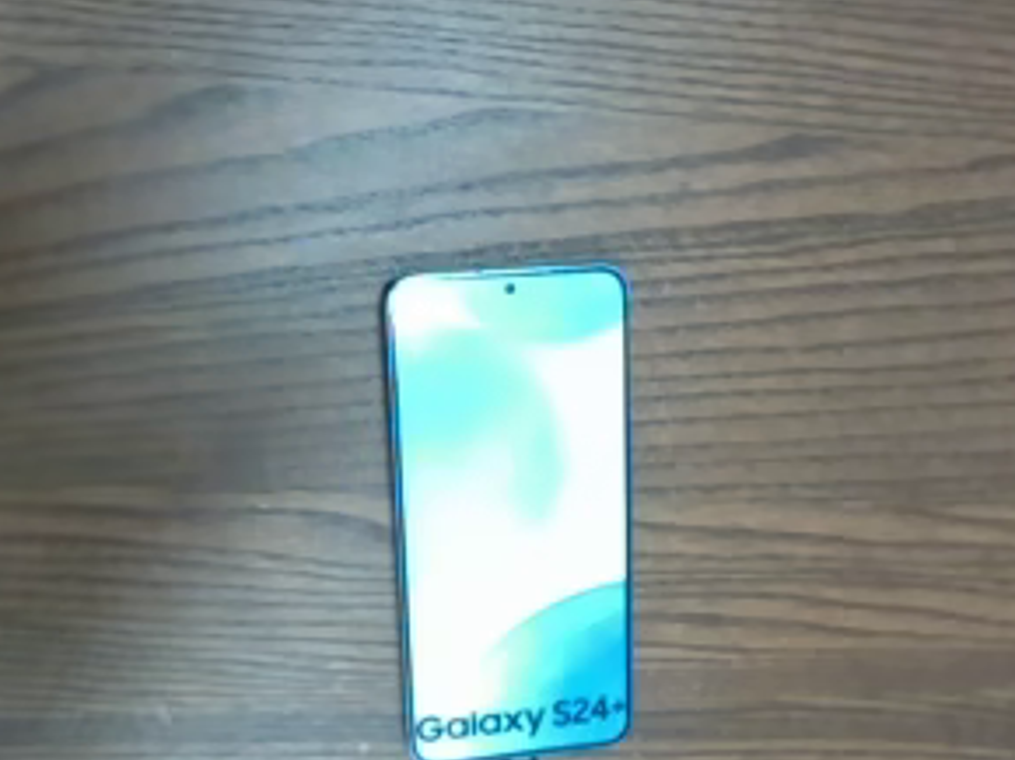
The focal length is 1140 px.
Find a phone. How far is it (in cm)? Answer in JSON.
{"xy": [509, 337], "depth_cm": 34.5}
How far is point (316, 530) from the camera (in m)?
0.35
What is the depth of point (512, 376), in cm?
34.7
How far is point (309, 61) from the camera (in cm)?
32.7
